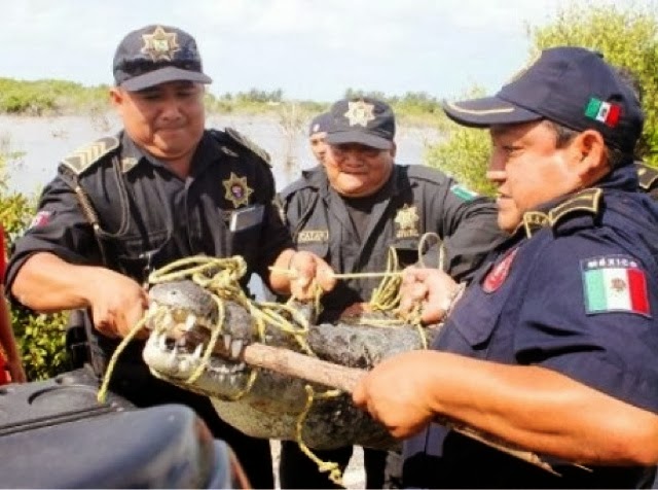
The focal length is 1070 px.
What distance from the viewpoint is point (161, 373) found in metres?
2.50

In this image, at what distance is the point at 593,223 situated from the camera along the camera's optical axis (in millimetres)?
2059

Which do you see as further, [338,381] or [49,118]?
[49,118]

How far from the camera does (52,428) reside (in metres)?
1.82

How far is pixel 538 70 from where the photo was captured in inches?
91.5

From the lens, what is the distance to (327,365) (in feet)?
7.88

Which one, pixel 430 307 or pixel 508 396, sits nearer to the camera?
pixel 508 396

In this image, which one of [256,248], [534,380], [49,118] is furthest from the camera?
[49,118]

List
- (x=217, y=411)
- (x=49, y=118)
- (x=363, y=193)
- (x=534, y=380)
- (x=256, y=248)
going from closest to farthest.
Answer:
(x=534, y=380) < (x=217, y=411) < (x=256, y=248) < (x=363, y=193) < (x=49, y=118)

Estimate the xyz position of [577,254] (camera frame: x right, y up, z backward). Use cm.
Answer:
(46, -2, -201)

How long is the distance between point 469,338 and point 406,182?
8.17 ft

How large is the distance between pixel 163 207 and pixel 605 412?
193cm

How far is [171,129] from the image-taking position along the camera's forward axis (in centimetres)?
351

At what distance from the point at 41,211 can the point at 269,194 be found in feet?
2.67

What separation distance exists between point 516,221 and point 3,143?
454 inches

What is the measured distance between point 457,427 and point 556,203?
1.67 feet

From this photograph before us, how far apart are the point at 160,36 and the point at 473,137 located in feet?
32.2

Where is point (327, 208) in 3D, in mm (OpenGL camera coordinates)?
(-7, 159, -4676)

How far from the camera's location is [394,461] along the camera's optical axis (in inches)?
141

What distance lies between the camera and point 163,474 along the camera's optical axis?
4.85 feet

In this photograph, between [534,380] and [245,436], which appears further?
[245,436]

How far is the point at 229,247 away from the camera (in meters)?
3.59

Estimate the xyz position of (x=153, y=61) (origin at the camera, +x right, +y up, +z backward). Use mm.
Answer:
(-568, 594, -3480)
